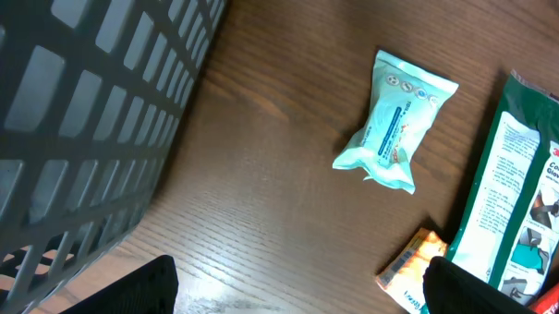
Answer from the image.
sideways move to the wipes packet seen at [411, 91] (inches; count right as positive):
4.3
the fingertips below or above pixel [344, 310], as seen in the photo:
above
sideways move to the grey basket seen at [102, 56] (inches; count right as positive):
-3.0
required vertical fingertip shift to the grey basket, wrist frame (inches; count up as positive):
2.4
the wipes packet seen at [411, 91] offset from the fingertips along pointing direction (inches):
8.6
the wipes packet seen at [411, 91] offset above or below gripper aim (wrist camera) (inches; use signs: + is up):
0.4
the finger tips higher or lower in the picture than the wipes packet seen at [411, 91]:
lower
